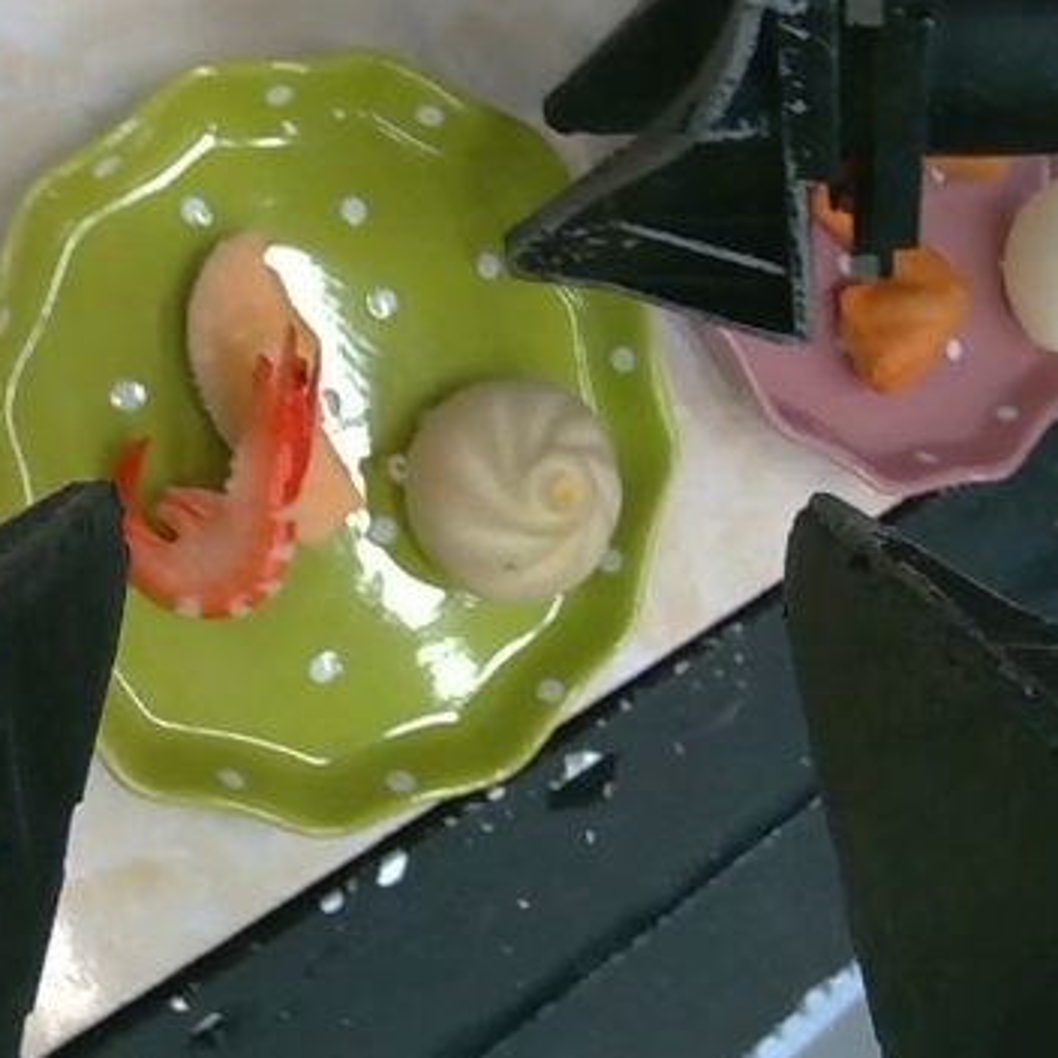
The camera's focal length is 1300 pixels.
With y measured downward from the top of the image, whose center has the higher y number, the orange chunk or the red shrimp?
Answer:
the red shrimp
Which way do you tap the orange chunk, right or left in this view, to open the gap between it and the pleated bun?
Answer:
right
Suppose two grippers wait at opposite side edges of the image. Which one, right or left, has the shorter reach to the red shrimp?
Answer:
left
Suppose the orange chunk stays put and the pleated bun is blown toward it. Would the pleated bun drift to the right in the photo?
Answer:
yes
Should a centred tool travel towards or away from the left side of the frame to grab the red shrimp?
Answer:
towards
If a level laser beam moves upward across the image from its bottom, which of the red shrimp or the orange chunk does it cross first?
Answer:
the red shrimp
